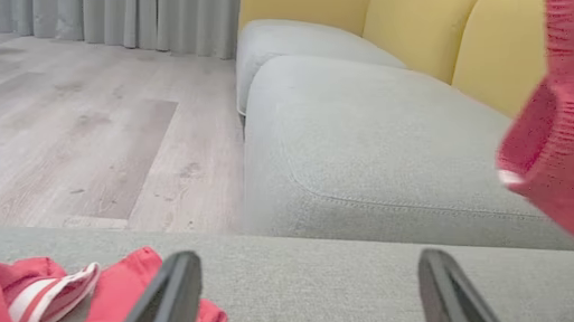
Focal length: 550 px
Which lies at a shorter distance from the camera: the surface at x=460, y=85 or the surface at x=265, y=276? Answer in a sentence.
Depth-wise, of the surface at x=460, y=85 and the surface at x=265, y=276, the nearer is the surface at x=265, y=276.
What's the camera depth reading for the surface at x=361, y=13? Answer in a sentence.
The scene depth at the surface at x=361, y=13 is 2.7 m.
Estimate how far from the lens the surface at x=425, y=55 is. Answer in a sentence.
The camera sees the surface at x=425, y=55 at a depth of 1.8 m.
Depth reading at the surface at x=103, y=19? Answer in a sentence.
Relative to the camera, the surface at x=103, y=19 sits at a depth of 3.4 m.
